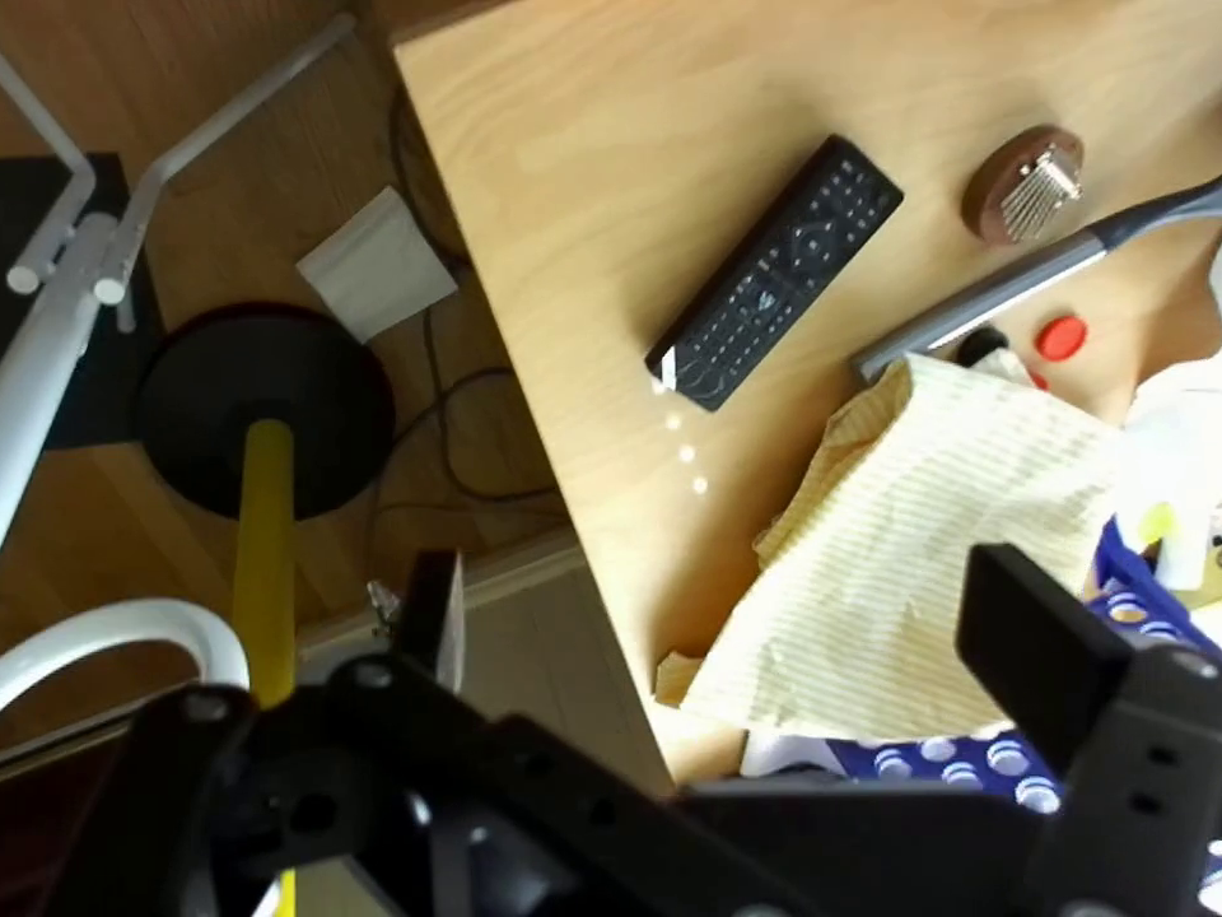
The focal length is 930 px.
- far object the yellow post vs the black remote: The yellow post.
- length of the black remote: 158 millimetres.
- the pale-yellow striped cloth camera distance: 630 millimetres.
